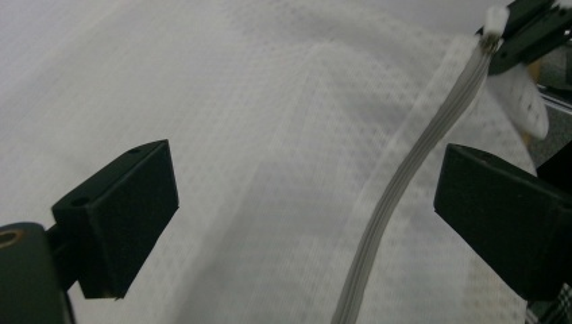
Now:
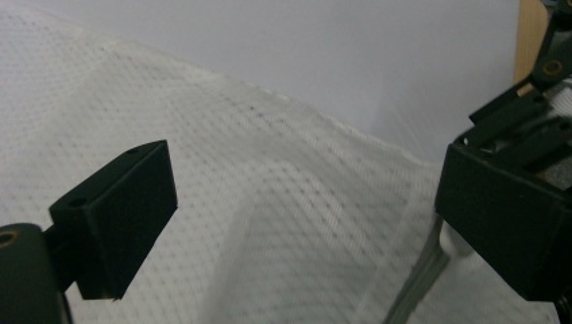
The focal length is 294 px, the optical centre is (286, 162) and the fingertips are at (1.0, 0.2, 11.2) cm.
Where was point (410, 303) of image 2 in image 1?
[430, 141]
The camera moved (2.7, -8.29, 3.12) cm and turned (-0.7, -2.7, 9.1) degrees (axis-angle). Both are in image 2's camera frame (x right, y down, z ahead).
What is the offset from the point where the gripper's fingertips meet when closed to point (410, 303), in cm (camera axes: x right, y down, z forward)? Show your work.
Match in image 1: (430, 141)
Lens distortion: small
Without the rotation = (430, 141) rotated by (0.7, 2.7, -9.1) degrees = (442, 113)
Parallax in y = 113 − 303 = -190 px
Pixels from centre = 113 − 162 = -49 px
Depth = (focal length × move down − pixels from centre × move ahead) / parallax = (294 × (-8.29) − (-49) × 3.12) / (-190) = (-2437.26 − (-152.88)) / (-190) = -2284.38 / (-190) = 12.0 cm
Right of the camera = (x − centre x) × depth / focal length = (410 − 286) × 12.0 / 294 = 5.1 cm
Down from the camera = (y − centre y) × depth / focal length = (303 − 162) × 12.0 / 294 = 5.8 cm
Offset = (right, down, depth) − fingertips = (5.1, 5.8, 12.0) − (1.0, 0.2, 11.2) = (4.1, 5.6, 0.8) cm
Between the fingers? no
